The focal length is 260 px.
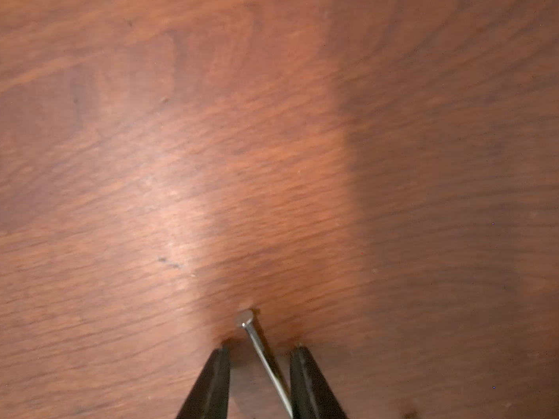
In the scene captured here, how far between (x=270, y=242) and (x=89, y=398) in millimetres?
92

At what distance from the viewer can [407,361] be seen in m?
0.098

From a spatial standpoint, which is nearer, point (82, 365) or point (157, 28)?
point (157, 28)

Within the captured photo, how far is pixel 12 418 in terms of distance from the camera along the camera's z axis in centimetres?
9.7

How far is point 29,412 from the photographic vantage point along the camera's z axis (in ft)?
0.318

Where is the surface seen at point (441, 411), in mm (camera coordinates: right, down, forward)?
(62, 73, 105)

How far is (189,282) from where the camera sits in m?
0.087

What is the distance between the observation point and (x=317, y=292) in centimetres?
9.0

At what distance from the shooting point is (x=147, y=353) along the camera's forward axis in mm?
92

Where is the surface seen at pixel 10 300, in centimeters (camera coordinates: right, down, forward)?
(-9.3, 2.9, 8.5)

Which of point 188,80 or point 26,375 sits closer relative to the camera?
point 188,80

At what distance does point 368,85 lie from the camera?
0.247 ft

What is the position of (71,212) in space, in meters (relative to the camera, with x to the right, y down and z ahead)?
(-0.065, 0.001, 0.079)

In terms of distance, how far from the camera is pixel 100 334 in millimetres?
90

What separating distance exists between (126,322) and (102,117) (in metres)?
0.063

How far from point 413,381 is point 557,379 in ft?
0.175

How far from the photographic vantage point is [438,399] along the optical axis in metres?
0.103

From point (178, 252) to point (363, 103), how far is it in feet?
0.229

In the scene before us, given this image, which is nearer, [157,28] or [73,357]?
[157,28]

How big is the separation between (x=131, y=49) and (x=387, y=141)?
0.075 m

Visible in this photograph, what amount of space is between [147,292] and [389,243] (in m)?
0.082
